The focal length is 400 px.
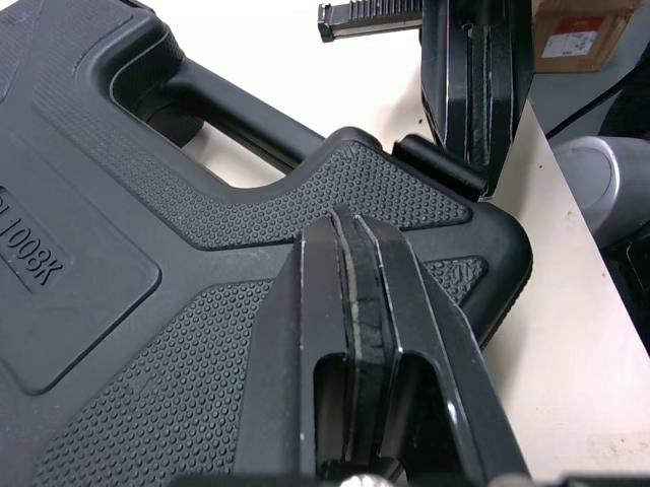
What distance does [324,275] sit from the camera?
6.7 cm

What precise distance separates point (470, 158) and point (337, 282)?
3.49 inches

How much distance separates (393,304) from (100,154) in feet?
0.409

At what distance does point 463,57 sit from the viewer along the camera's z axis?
0.133 metres

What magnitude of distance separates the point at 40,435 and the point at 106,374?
19mm

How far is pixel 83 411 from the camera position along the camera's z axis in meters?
0.095

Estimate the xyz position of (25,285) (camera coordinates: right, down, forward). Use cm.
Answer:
(-8.8, 1.3, 11.7)

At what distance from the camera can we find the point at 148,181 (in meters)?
0.131

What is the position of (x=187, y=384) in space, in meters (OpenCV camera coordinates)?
(-0.032, 0.034, 0.094)

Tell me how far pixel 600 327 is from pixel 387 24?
0.146 metres

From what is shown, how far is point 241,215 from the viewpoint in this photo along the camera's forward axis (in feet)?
0.389

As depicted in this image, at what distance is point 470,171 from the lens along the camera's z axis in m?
0.123

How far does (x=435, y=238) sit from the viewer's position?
0.108 m

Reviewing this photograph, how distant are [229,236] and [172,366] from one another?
3.8 cm

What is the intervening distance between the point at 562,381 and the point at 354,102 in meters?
0.174

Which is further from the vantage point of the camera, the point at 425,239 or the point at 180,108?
the point at 180,108

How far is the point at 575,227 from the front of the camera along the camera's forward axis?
0.583 ft

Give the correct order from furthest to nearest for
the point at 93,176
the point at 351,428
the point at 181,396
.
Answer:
1. the point at 93,176
2. the point at 181,396
3. the point at 351,428

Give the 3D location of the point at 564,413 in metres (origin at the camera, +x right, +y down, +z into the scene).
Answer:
(0.085, 0.060, 0.137)

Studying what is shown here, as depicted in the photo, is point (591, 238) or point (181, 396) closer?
point (181, 396)

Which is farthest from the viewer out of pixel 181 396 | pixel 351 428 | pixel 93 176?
pixel 93 176

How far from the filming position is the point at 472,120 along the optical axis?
13.2 cm

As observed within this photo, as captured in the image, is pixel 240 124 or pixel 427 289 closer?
pixel 427 289
